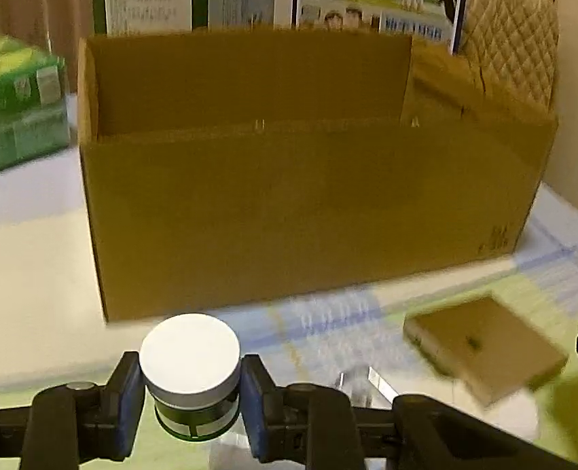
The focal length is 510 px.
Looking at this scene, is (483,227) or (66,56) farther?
(66,56)

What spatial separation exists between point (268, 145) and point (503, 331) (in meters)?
0.20

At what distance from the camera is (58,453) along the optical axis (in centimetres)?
7.0

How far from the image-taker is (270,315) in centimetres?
32.8

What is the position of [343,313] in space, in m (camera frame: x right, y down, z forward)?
(0.037, 0.052, 0.337)

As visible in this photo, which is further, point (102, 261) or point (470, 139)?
point (470, 139)

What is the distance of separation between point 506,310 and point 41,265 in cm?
33.7

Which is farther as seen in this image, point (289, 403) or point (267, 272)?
point (267, 272)

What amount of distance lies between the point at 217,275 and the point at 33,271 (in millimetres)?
141

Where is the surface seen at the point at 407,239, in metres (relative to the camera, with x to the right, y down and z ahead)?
(0.083, 0.003, 0.344)

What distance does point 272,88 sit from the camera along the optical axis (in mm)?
467

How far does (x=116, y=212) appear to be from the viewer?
9.94 inches

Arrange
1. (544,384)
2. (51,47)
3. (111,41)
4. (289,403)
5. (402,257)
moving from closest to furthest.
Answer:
(289,403), (544,384), (402,257), (111,41), (51,47)

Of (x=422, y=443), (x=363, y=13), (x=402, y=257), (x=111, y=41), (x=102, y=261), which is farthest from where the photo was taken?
(x=363, y=13)

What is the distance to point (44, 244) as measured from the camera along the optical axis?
355mm

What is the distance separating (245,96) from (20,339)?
297mm

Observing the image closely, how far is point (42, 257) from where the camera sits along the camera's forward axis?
343 millimetres

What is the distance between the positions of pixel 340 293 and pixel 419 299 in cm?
5.9

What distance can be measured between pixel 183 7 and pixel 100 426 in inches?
16.51

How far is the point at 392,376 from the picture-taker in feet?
0.92

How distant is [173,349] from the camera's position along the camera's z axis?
140mm

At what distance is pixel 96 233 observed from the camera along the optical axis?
0.842 ft

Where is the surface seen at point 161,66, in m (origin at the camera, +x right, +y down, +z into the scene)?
(-0.107, -0.148, 0.415)
